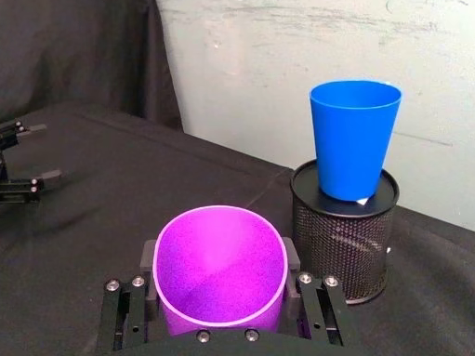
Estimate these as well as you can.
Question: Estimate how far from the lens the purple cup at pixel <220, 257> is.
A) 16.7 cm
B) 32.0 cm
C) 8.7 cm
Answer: A

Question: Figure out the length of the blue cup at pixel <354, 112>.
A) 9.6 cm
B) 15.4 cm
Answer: A

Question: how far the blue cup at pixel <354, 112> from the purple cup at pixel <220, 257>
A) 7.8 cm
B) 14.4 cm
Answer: B

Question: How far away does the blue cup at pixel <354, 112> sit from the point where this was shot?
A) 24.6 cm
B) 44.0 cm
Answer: A

